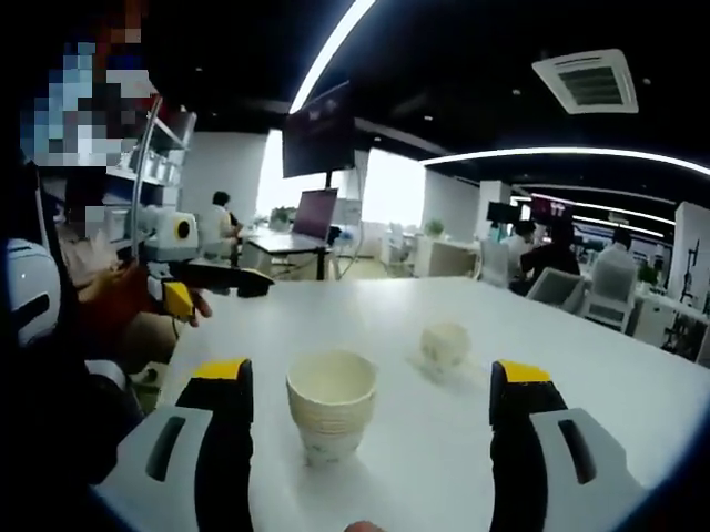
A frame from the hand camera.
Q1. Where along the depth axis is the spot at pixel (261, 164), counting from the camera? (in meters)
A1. 4.198 m.

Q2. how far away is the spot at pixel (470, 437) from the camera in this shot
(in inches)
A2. 8.5 in.

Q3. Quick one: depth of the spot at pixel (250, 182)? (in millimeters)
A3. 4167 mm.

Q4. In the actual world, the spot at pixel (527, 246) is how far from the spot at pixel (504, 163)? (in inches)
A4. 153.3 in.

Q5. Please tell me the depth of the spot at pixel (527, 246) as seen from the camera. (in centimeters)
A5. 208.7 cm.

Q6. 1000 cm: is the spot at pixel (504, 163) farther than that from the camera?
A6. No.

